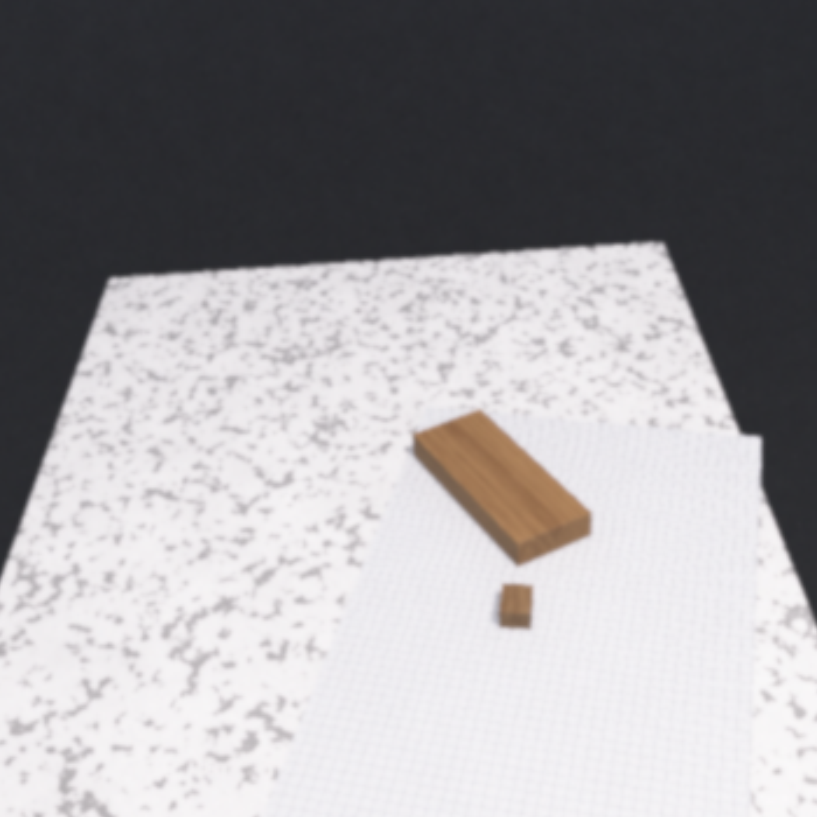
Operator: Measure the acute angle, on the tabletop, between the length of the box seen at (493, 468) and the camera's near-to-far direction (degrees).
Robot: 26 deg
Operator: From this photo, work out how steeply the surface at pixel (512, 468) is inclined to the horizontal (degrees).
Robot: 0 deg
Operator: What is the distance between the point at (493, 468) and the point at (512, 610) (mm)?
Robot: 149 mm
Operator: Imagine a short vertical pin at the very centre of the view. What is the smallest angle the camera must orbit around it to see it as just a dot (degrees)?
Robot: 55 deg
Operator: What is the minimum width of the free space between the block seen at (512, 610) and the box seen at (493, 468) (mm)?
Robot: 33 mm
